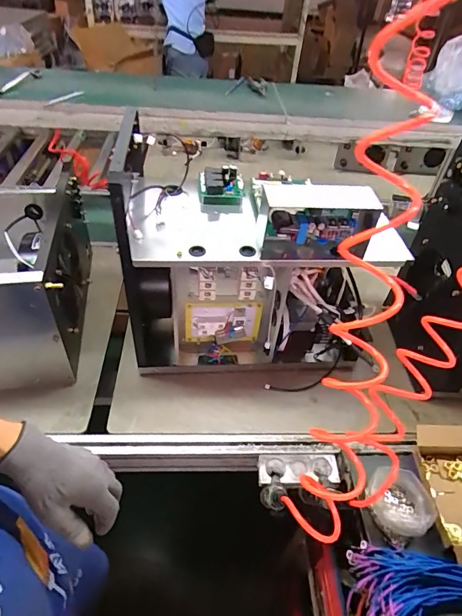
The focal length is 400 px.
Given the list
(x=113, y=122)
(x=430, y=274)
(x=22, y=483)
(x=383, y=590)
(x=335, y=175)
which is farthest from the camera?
(x=335, y=175)

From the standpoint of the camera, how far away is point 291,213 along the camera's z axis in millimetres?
681

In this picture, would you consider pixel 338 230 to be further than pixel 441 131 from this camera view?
No

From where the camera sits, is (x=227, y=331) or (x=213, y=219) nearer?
(x=213, y=219)

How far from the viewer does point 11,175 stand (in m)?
1.71

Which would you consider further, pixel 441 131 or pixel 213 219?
pixel 441 131

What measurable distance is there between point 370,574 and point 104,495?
1.445 feet

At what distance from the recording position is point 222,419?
82.2cm

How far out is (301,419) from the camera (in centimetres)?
84.1

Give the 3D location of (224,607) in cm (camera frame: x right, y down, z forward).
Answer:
(-2.1, 89.7, 119.2)

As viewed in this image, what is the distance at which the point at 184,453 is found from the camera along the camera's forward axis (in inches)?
30.52

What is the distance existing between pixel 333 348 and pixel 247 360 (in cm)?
21.1

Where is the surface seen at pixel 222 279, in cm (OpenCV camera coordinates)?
(-1.6, -5.7, 79.4)

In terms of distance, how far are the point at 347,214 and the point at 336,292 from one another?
410 mm

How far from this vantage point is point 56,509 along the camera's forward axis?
43.1 centimetres

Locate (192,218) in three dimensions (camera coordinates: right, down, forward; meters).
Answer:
(-0.077, -0.178, 0.790)

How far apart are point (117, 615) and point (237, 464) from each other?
30.86 inches

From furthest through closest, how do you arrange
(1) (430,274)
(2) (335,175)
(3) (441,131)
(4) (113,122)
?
1. (2) (335,175)
2. (3) (441,131)
3. (4) (113,122)
4. (1) (430,274)

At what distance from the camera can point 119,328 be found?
110.9 centimetres

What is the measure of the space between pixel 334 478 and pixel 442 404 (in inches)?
13.31

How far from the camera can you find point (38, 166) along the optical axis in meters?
2.21

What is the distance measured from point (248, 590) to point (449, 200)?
3.970ft

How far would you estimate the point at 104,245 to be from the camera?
1191 mm
